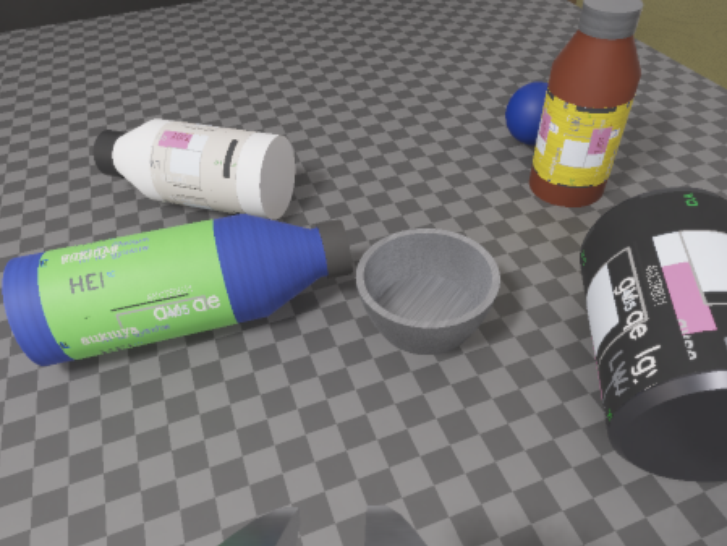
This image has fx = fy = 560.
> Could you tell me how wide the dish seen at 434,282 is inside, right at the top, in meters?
0.064
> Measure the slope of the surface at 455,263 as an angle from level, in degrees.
74
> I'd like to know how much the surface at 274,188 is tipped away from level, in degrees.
90
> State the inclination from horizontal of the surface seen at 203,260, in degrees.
33
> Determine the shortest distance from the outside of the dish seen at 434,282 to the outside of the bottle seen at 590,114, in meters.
0.095
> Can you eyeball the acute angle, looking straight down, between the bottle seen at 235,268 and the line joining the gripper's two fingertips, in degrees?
15
